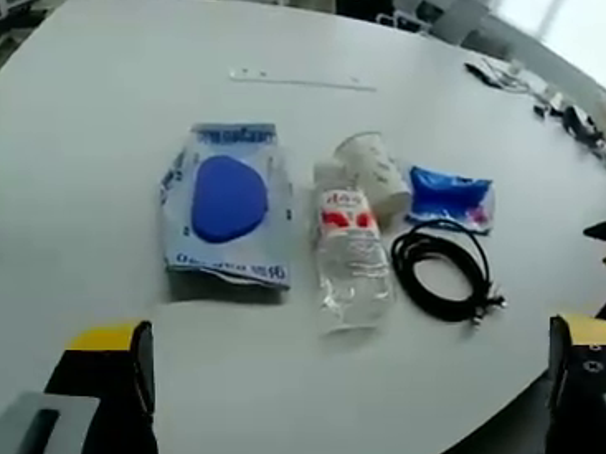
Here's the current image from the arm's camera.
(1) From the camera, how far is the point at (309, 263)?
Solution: about 324 mm
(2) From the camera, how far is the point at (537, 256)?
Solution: about 409 mm
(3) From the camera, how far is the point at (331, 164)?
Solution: about 370 mm
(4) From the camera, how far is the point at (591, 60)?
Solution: about 1585 mm
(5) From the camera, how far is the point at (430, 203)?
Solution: about 414 mm
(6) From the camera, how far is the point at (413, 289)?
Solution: about 317 mm
